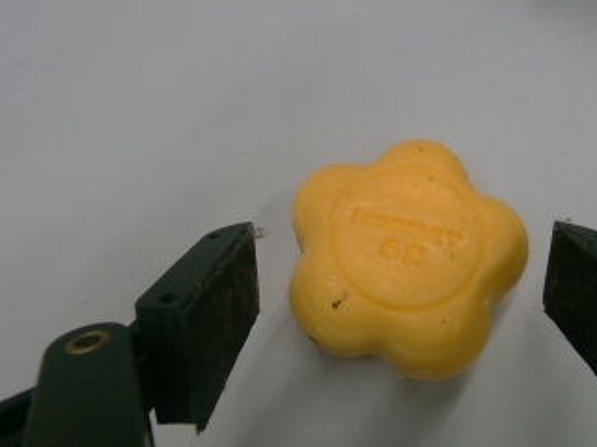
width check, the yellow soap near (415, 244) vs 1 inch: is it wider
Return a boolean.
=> true
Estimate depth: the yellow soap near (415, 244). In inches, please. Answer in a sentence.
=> It's 3.9 inches away.
